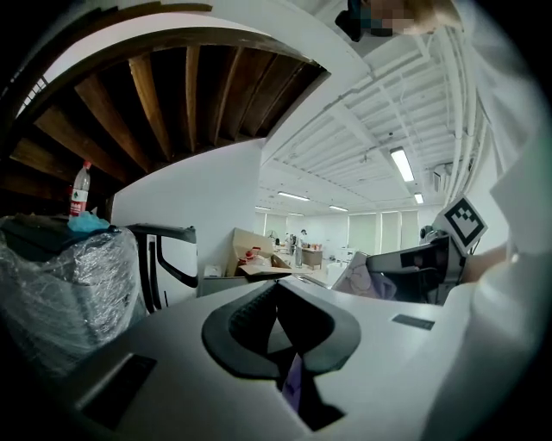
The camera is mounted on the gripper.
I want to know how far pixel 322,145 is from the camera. 194.0 centimetres
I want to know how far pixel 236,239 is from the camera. 150.7 centimetres
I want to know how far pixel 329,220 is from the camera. 567.4 centimetres
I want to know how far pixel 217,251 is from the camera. 149.5 centimetres
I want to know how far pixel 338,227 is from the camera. 552.4 centimetres
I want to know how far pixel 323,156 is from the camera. 225.1 centimetres
